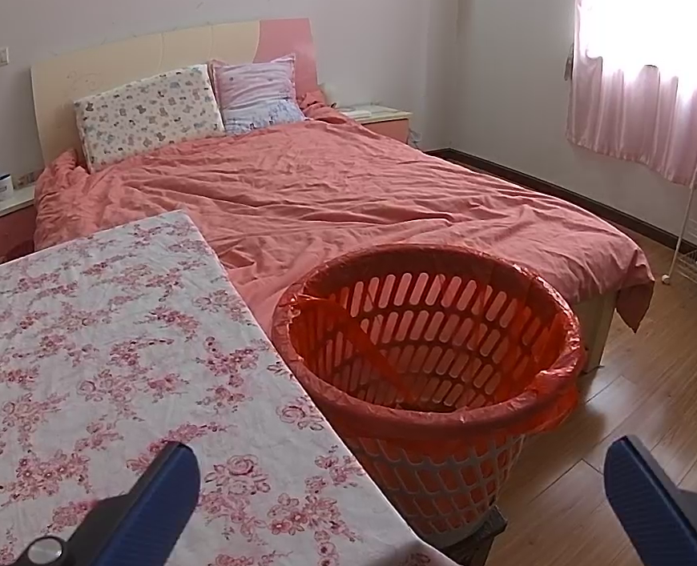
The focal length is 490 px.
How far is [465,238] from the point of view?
113.8cm

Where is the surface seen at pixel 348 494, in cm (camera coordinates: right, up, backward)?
(-0.2, -12.2, -26.7)

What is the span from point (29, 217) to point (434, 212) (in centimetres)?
167.8

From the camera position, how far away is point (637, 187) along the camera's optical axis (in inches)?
89.83

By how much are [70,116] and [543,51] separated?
100.89 inches

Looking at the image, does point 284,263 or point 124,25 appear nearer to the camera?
point 284,263

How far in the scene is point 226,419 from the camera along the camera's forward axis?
0.32 meters

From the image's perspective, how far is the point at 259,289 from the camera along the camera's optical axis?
3.166 feet

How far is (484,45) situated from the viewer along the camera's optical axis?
9.392 feet

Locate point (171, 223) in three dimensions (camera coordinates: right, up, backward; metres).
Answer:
(-0.241, 0.082, -0.638)

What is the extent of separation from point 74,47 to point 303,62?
1.23 metres

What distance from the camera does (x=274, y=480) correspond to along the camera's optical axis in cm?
27.7

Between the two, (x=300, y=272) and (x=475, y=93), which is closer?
(x=300, y=272)

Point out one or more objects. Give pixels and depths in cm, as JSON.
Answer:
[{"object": "orange basket", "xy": [432, 343], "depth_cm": 59.9}]

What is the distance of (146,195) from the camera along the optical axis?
1.58m

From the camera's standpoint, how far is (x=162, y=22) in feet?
6.93

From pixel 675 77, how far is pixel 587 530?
2.09 metres

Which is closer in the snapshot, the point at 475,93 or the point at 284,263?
the point at 284,263
